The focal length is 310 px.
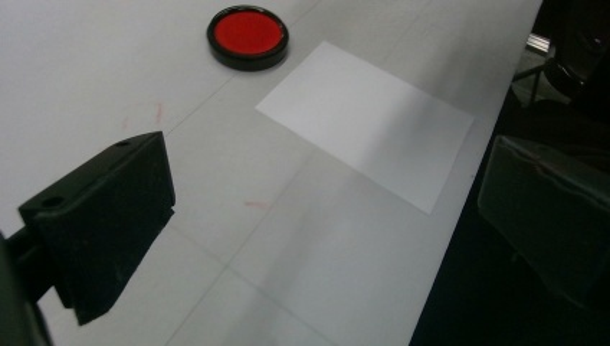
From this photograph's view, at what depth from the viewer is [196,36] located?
0.273 meters

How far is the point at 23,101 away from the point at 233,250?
18.8 cm

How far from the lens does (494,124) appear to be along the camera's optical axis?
0.259 metres

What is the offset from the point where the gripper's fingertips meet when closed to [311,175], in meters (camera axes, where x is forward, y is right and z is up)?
(0.109, 0.000, -0.006)

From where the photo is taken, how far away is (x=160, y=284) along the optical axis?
6.75 inches

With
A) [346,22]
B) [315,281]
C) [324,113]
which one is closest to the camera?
[315,281]

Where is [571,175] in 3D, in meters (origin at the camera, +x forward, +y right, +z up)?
(0.063, 0.054, 0.000)

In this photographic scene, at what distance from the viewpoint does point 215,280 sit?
17.6cm

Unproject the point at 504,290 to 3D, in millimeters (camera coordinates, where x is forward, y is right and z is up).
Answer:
(196, 126, -74)

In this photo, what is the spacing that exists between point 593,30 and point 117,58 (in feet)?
3.397

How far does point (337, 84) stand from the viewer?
26.2cm

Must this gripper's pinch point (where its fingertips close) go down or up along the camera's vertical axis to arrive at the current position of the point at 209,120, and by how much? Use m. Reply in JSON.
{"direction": "up", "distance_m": 0.034}

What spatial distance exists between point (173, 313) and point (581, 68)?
0.912 meters

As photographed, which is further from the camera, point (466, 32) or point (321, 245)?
point (466, 32)

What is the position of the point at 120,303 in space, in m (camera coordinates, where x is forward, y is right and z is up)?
(0.165, -0.098, -0.069)

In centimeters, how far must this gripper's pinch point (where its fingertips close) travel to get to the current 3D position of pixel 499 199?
5.4

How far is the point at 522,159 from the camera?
72 millimetres

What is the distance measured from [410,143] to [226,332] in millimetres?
179

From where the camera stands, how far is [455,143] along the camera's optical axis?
0.801 ft

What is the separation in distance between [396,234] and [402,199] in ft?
0.085

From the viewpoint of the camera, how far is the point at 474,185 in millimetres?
231

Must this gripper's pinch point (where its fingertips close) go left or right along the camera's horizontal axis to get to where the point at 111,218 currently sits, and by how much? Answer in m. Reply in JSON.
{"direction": "left", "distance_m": 0.045}

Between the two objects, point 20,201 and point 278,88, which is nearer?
point 20,201

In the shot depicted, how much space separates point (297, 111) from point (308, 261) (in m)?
0.115

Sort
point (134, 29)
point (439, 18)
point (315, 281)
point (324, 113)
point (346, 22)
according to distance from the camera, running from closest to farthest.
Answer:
point (315, 281)
point (324, 113)
point (134, 29)
point (346, 22)
point (439, 18)

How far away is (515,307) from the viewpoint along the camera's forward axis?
0.630 ft

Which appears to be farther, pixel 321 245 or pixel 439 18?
pixel 439 18
